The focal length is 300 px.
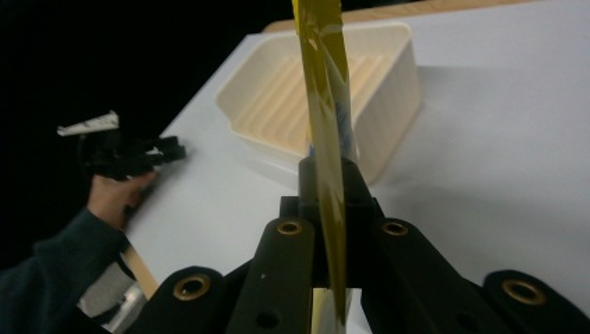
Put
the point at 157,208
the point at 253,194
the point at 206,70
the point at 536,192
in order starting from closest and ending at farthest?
the point at 536,192 < the point at 253,194 < the point at 157,208 < the point at 206,70

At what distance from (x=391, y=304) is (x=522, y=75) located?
326mm

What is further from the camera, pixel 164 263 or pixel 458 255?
pixel 164 263

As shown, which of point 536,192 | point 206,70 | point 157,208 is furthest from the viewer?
point 206,70

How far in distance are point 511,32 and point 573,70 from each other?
86mm

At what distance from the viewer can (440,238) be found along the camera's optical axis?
246 mm

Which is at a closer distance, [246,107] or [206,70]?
[246,107]

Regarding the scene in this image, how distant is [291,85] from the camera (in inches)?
15.45

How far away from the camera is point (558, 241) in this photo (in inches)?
8.10

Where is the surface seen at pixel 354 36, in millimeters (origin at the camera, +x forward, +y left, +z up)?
(326, -64, 140)

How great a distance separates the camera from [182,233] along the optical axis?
425mm

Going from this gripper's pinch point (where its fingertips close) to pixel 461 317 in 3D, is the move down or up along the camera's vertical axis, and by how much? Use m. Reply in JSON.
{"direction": "down", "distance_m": 0.018}

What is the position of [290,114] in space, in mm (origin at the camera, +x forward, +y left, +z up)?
(361, 5, 62)

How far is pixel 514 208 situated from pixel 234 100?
0.339 metres

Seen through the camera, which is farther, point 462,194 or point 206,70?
point 206,70

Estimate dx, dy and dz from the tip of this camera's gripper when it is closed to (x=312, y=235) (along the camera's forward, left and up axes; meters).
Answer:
(-0.041, 0.005, -0.010)

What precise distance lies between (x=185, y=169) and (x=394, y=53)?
382 mm

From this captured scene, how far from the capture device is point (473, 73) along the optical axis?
0.324m

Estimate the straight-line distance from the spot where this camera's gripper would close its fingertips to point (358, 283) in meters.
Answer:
0.041

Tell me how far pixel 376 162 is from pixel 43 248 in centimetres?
46.9

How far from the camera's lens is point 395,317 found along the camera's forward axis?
6.2 cm

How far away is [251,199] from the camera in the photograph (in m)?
0.390

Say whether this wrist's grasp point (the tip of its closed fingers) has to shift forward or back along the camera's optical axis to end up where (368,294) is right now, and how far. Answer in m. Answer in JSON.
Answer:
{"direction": "back", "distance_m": 0.035}

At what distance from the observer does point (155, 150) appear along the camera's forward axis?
1.754ft

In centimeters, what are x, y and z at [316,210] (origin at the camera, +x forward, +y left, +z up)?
(8.1, -0.6, -1.2)

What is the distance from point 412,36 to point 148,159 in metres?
0.430

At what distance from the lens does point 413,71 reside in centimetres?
29.3
